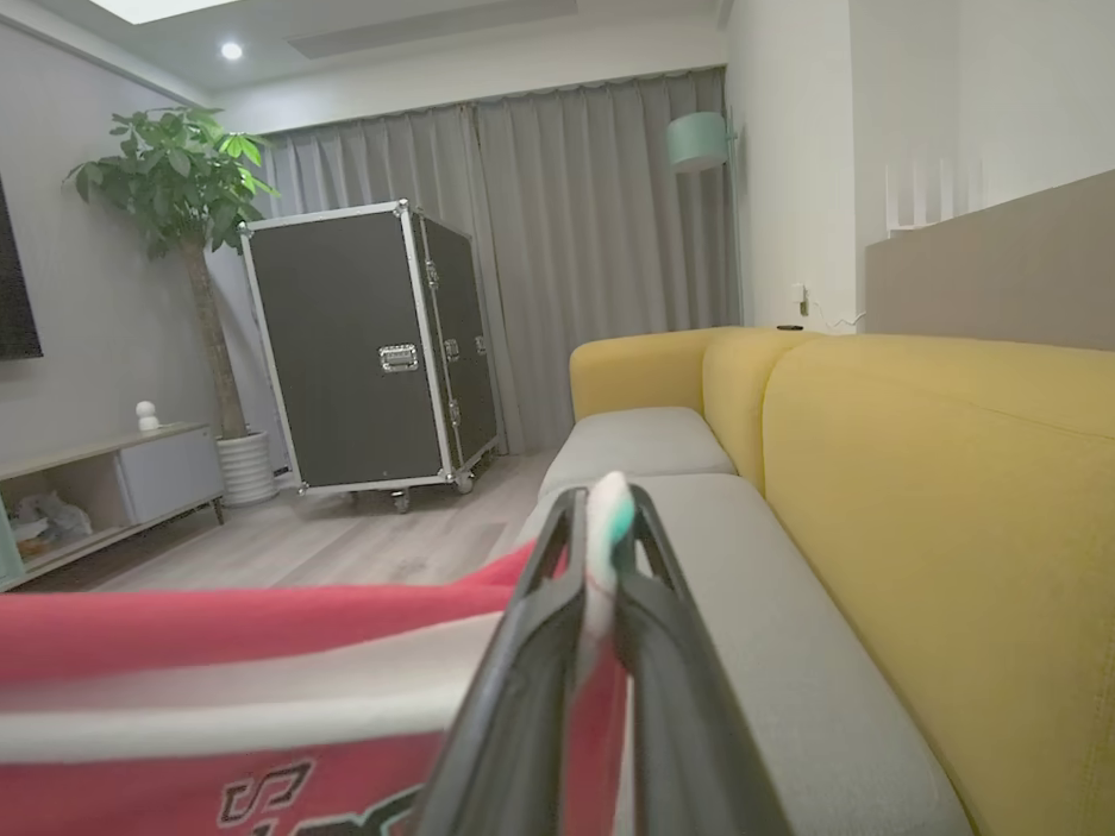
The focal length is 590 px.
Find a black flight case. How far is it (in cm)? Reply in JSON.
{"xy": [358, 340], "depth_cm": 240.9}
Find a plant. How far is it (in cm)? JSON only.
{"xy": [173, 174], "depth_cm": 251.4}
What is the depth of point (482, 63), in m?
3.10
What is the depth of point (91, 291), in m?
2.48
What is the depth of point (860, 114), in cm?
145.0
